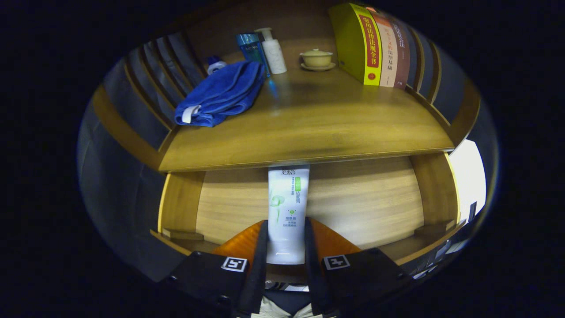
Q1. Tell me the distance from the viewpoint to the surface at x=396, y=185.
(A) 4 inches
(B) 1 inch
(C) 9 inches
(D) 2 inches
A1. C

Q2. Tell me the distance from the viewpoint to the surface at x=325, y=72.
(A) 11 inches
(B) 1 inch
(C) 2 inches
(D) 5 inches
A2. A

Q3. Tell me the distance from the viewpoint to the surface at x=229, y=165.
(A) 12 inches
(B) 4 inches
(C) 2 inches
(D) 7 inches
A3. D

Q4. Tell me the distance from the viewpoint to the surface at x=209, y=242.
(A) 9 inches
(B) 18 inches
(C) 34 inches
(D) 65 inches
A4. A

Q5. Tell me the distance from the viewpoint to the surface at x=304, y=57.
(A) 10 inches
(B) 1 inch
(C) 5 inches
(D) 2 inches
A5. A

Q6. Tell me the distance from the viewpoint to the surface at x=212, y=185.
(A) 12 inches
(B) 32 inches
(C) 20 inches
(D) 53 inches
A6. A

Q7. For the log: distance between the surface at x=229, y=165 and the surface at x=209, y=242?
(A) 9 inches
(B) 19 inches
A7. A

